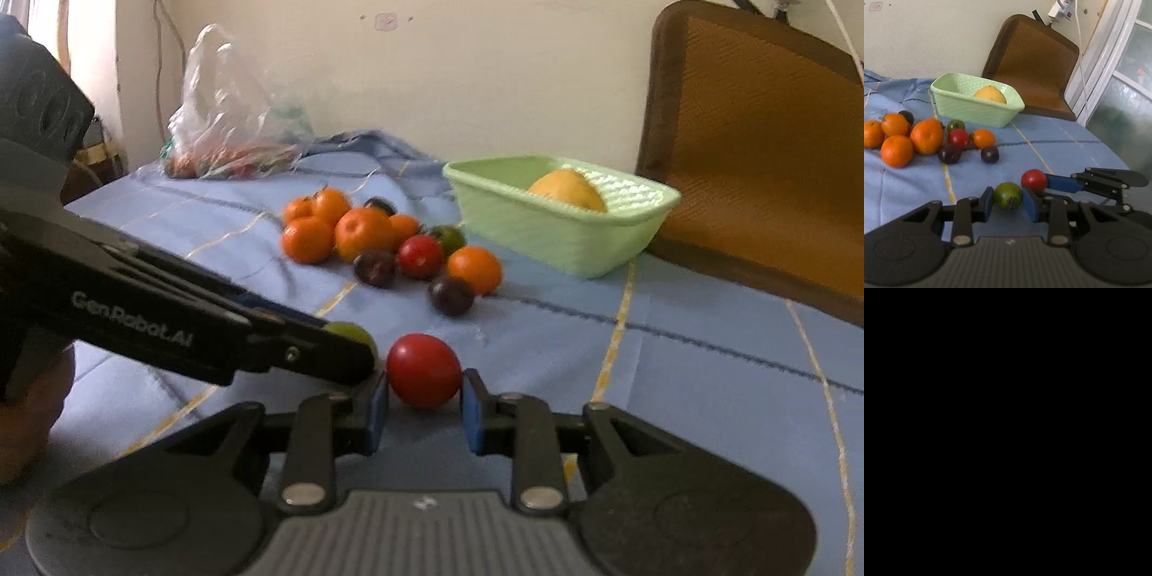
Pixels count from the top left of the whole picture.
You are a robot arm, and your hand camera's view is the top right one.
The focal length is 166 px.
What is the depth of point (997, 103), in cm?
25.6
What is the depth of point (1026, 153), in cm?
26.5
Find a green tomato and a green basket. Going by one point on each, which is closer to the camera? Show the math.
Green tomato: at (1007, 195), depth ≈ 14.3 cm
Green basket: at (971, 110), depth ≈ 26.3 cm
Compare the depths: 14.3 < 26.3
Closer to the camera: green tomato
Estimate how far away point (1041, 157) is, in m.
0.271
